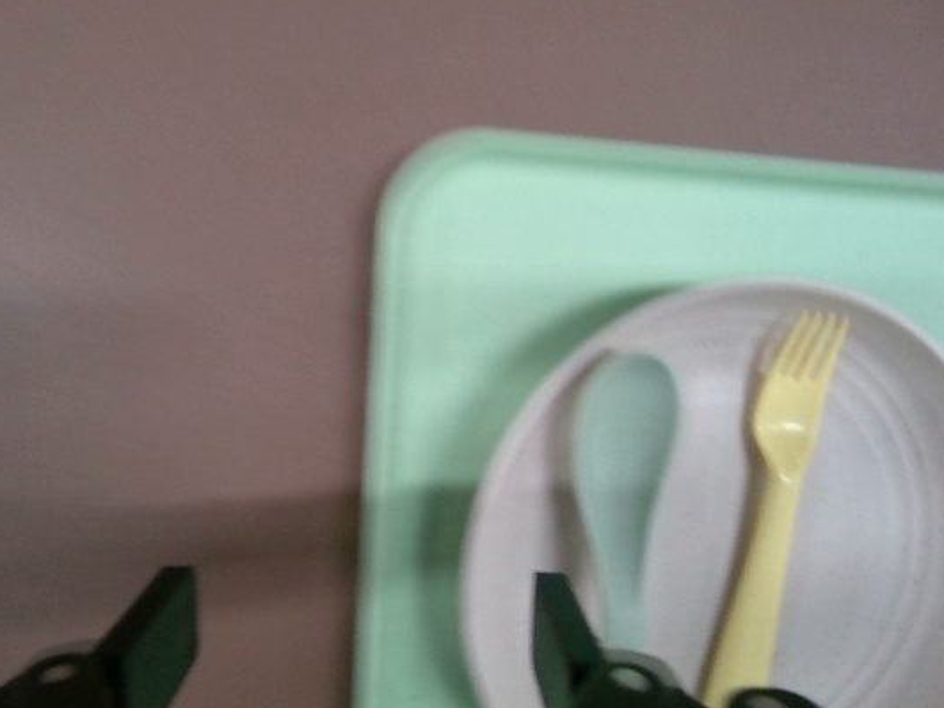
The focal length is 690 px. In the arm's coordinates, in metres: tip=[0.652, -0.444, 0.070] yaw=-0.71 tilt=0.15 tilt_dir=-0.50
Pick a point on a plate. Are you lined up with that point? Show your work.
Plate: pixel (882, 531)
Where the gripper would land: (347, 530)
Gap right in the image ~ 0.199 m
Gap up in the image ~ -0.011 m
Image right, in the arm's axes = (cos(yaw), sin(yaw)) = (cos(-0.71), sin(-0.71)) = (0.758, -0.652)
Image up, in the arm's axes = (-sin(yaw), cos(yaw)) = (0.652, 0.758)
Move = gap right * image right + gap up * image up = 0.199 * (0.758, -0.652) + (-0.011) * (0.652, 0.758) = (0.144, -0.138) m
New position = tip + move = (0.652, -0.444) + (0.144, -0.138) = (0.796, -0.582) m
Length of the move = sqrt(0.144**2 + (-0.138)**2) = 0.199 m
Lined up (within 0.02 m)? 0.199 >= 0.02, so no
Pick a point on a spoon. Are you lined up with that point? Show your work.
Spoon: pixel (624, 459)
Where the gripper would land: (347, 530)
Gap right in the image ~ 0.096 m
Gap up in the image ~ 0.022 m
Image right, in the arm's axes = (cos(yaw), sin(yaw)) = (cos(-0.71), sin(-0.71)) = (0.758, -0.652)
Image up, in the arm's axes = (-sin(yaw), cos(yaw)) = (0.652, 0.758)
Move = gap right * image right + gap up * image up = 0.096 * (0.758, -0.652) + 0.022 * (0.652, 0.758) = (0.087, -0.046) m
New position = tip + move = (0.652, -0.444) + (0.087, -0.046) = (0.739, -0.490) m
Length of the move = sqrt(0.087**2 + (-0.046)**2) = 0.098 m
Lined up (within 0.02 m)? 0.098 >= 0.02, so no
